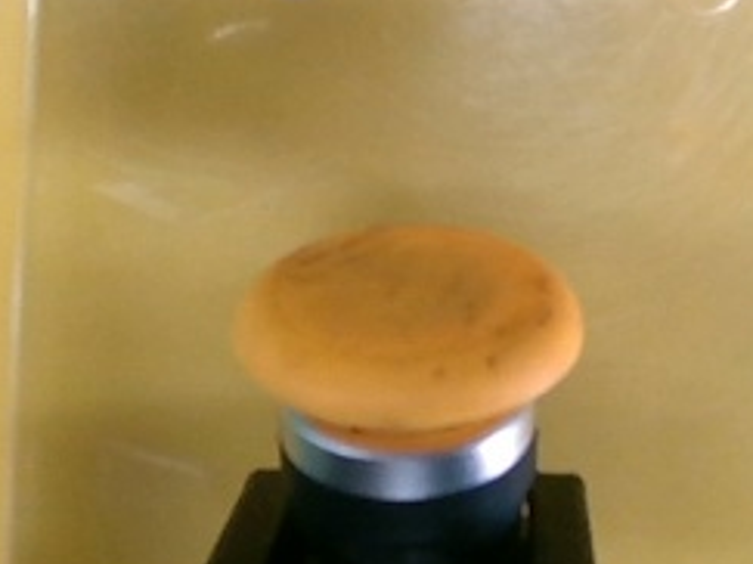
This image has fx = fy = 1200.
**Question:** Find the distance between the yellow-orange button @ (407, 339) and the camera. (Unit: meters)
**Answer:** around 0.135 m

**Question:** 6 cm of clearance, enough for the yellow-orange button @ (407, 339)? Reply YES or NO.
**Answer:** YES

